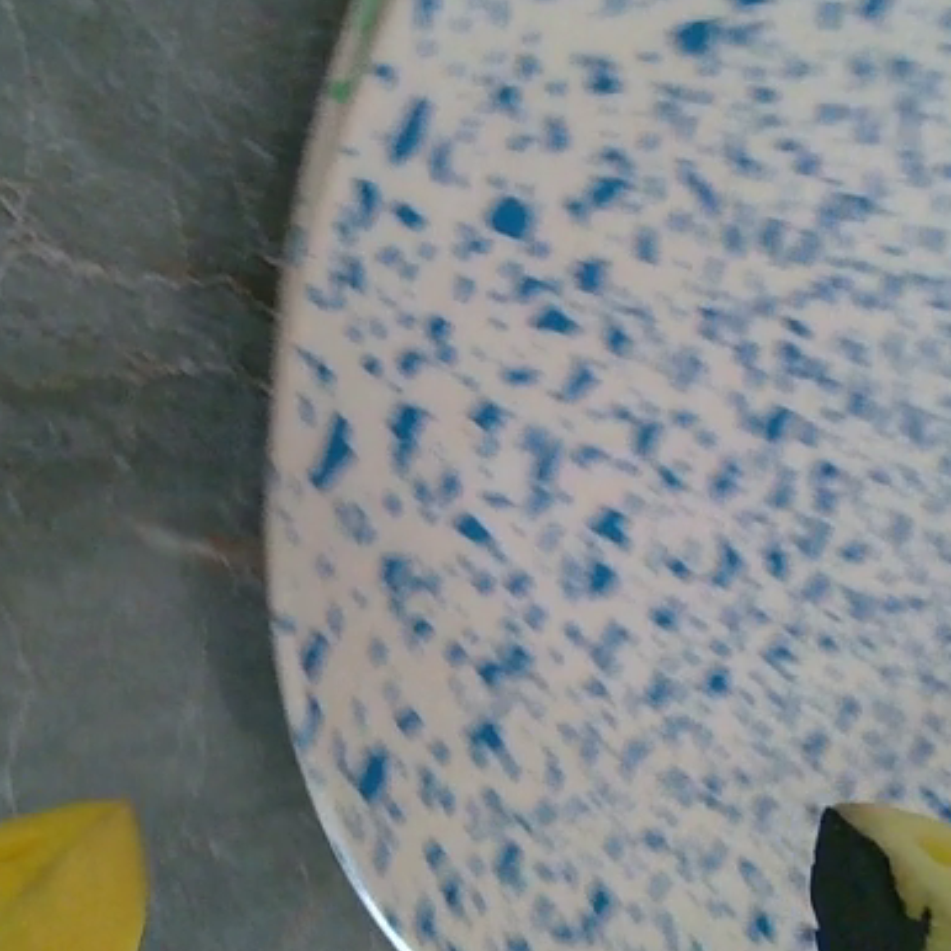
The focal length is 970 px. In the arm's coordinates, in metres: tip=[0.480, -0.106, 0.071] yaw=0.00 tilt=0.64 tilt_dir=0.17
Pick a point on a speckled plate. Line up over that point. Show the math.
Speckled plate: pixel (757, 294)
Where the gripper would land: (320, 713)
Gap right in the picture: about 0.083 m
Gap up in the picture: about 0.041 m
Picture right, in the arm's axes = (cos(yaw), sin(yaw)) = (cos(0.00), sin(0.00)) = (1.000, 0.000)
Picture up, in the arm's axes = (-sin(yaw), cos(yaw)) = (0.000, 1.000)
Move = gap right * picture right + gap up * picture up = 0.083 * (1.000, 0.000) + 0.041 * (0.000, 1.000) = (0.083, 0.041) m
New position = tip + move = (0.480, -0.106) + (0.083, 0.041) = (0.563, -0.065) m
Length of the move = sqrt(0.083^2 + 0.041^2) = 0.093 m
Lined up to begin with (within 0.02 m)? 0.093 >= 0.02, so no
